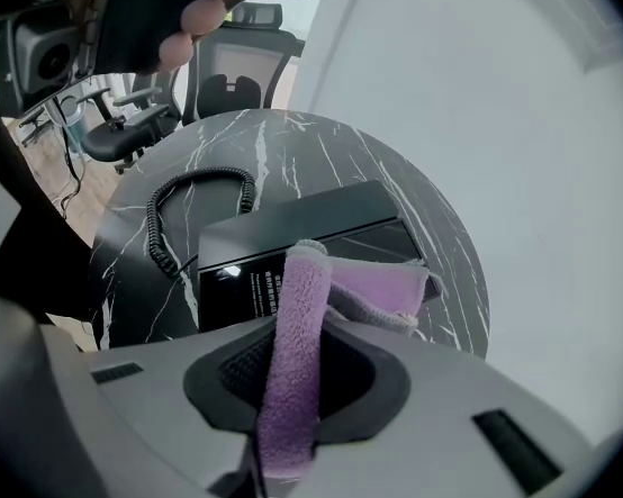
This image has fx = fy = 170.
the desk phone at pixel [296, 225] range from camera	0.148 meters.
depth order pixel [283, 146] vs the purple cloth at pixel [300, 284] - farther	Pixel [283, 146].
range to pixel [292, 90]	0.593 meters.
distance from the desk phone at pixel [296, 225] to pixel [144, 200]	0.219 meters.
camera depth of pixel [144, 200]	0.165 meters.
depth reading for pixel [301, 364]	0.082 meters.
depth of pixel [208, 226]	0.156 meters.
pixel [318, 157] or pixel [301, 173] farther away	Pixel [318, 157].
